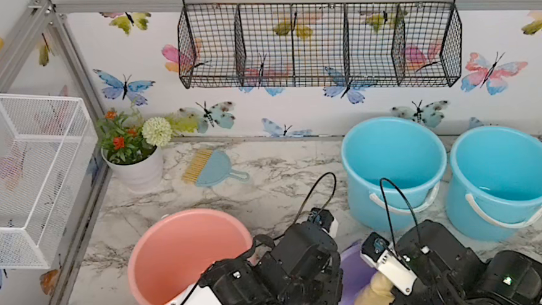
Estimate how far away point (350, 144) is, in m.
0.977
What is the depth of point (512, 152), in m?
0.969
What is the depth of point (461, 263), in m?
0.554
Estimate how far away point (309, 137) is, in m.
1.275
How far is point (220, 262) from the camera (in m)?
0.566
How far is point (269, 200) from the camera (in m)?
1.120
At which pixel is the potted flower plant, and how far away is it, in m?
(133, 149), 1.021 m
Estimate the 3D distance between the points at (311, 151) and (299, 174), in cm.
8.3
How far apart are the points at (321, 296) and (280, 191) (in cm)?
49.3
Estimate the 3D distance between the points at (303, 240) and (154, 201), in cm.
66.4
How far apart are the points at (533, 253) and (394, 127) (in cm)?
41.2
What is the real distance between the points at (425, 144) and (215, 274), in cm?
58.7
